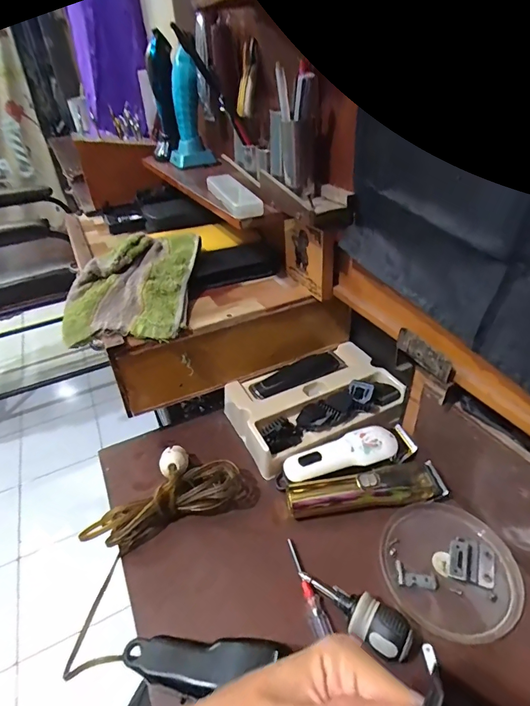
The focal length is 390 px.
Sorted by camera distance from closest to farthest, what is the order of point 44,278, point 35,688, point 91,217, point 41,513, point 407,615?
point 407,615 → point 91,217 → point 35,688 → point 41,513 → point 44,278

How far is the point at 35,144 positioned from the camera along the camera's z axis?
2.271m

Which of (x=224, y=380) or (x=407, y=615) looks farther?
(x=224, y=380)

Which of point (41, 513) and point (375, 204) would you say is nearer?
point (375, 204)

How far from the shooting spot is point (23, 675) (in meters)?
1.047

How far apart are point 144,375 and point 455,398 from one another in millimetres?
370

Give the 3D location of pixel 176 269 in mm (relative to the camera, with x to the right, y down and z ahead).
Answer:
(-126, -119, 552)

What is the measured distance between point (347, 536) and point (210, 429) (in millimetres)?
245

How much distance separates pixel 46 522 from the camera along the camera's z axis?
136.1 centimetres

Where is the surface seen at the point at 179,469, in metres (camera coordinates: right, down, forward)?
(-0.106, 0.144, 0.481)

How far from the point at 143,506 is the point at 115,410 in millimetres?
1445

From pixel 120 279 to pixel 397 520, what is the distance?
47.4cm

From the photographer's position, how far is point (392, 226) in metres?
0.394

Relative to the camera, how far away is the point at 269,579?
0.402m

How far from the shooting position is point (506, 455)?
0.383 metres

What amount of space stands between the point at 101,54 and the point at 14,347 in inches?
59.18

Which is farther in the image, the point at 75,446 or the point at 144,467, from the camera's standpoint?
the point at 75,446

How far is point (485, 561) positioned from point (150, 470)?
414mm

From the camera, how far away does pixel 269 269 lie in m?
0.621

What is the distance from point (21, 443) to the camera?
167.3 cm

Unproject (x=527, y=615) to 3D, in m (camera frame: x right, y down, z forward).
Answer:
(0.250, 0.250, 0.372)

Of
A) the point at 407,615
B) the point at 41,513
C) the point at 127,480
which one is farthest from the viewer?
the point at 41,513

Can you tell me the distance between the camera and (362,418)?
54.5 centimetres
